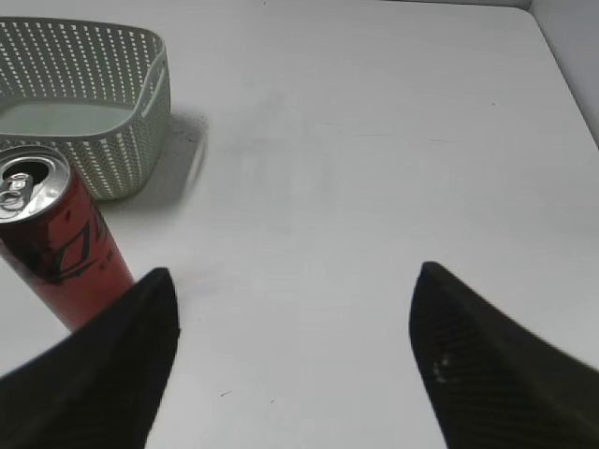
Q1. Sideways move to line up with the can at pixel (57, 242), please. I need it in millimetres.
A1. Left: 122 millimetres.

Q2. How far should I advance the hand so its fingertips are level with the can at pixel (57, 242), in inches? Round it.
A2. Around 4 inches.

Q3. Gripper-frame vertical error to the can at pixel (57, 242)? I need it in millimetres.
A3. Down: 42 millimetres.

